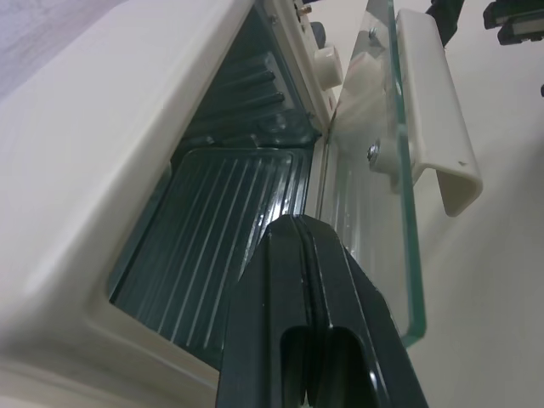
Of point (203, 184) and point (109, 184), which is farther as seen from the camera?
point (203, 184)

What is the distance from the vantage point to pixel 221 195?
0.33 meters

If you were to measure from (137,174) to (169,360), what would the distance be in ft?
0.20

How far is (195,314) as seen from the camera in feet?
0.84

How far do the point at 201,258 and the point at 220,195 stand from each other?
2.89 inches

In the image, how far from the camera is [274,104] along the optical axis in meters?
0.31

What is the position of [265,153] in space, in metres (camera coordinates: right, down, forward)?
(-0.007, -0.054, 0.349)

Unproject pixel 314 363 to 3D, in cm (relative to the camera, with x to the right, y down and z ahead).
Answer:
(0.8, 3.0, 6.2)

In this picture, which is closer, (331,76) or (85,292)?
(85,292)

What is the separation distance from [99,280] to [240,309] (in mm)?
50

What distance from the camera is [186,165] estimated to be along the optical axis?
37.2 centimetres

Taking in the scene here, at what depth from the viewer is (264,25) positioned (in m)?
0.24

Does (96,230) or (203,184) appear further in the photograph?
(203,184)

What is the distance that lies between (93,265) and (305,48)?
23.8 cm

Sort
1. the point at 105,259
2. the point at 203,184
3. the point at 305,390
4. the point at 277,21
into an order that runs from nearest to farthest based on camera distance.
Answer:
the point at 305,390
the point at 105,259
the point at 277,21
the point at 203,184

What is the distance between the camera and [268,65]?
0.28 meters

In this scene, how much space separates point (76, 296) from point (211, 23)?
0.433 feet

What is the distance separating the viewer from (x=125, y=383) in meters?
0.10

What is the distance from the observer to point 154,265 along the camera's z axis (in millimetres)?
296

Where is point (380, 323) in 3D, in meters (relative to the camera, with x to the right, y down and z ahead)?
(0.020, 0.022, 0.061)

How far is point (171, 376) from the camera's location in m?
0.11

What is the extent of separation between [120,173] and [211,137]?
0.27m

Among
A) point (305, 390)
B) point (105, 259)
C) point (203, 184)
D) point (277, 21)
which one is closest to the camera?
point (305, 390)
